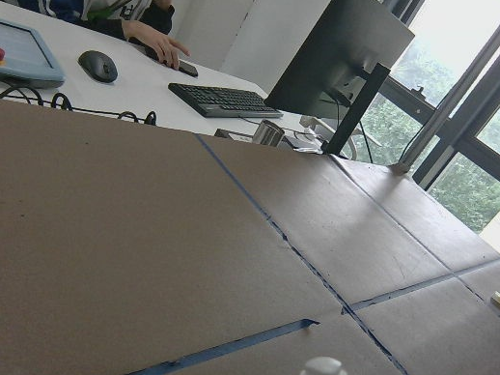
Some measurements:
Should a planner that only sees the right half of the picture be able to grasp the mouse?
no
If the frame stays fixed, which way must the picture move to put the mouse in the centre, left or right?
right
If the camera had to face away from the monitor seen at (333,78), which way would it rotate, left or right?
left
